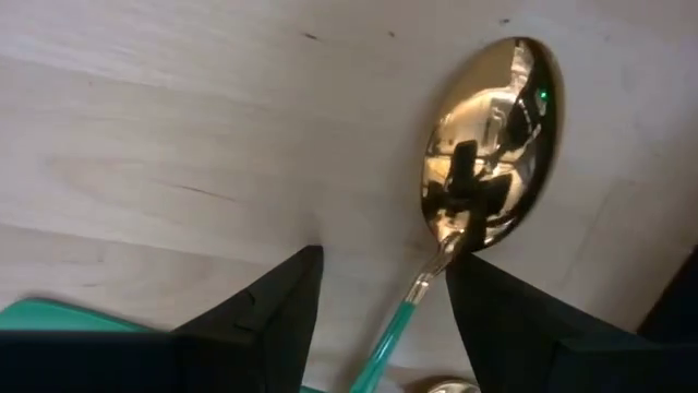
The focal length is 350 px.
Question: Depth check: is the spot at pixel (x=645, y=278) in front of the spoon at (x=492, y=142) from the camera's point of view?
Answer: no

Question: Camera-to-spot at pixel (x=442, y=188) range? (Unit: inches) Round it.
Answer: 3 inches

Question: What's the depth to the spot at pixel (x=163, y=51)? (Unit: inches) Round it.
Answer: 3 inches

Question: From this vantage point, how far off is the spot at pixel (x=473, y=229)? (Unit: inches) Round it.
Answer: 4 inches

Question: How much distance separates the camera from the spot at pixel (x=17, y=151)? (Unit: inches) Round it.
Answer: 3 inches

